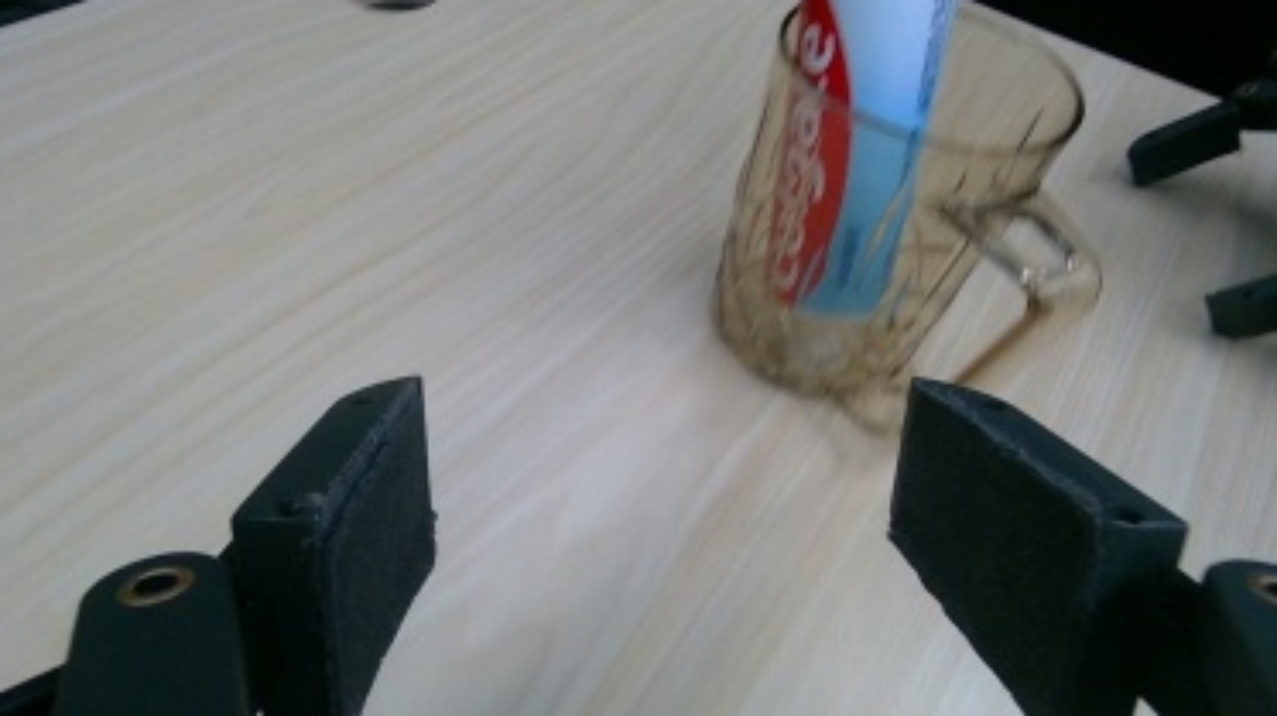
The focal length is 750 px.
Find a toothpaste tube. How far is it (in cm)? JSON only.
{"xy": [874, 22], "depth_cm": 18.4}
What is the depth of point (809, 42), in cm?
19.4
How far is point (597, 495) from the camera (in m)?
0.218
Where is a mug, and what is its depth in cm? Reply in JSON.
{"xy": [826, 313], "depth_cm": 22.3}
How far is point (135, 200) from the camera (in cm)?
27.2
